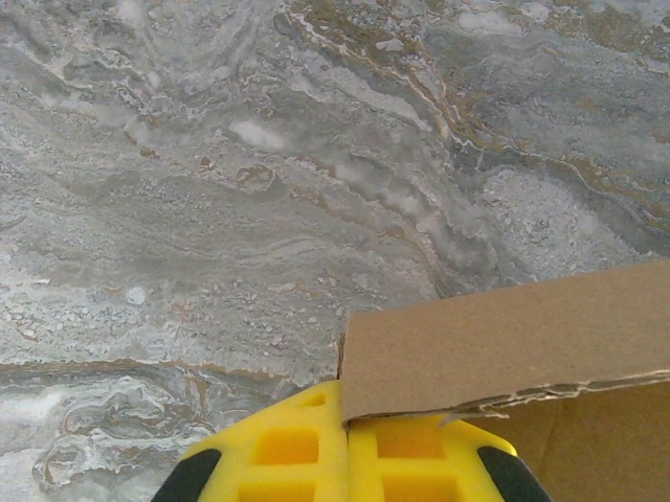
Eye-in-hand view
distance from camera to the cardboard wall at (503, 345) ... 8.0 cm.
depth reading for point (477, 379) ... 7.2 cm.
point (527, 85) depth value ... 24.7 cm.
point (607, 77) camera distance ... 24.9 cm.
camera-to-point (233, 243) distance ... 23.3 cm.
